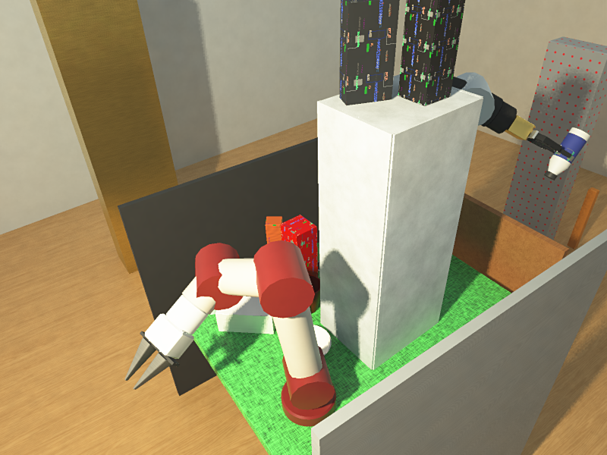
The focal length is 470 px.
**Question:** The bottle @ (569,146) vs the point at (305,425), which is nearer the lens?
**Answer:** the point at (305,425)

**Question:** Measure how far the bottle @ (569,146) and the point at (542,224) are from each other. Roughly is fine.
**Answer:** approx. 1562 millimetres

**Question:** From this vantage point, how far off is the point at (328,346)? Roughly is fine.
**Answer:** approx. 1156 millimetres

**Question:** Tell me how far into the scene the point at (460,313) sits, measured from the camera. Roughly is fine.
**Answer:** approx. 1256 millimetres

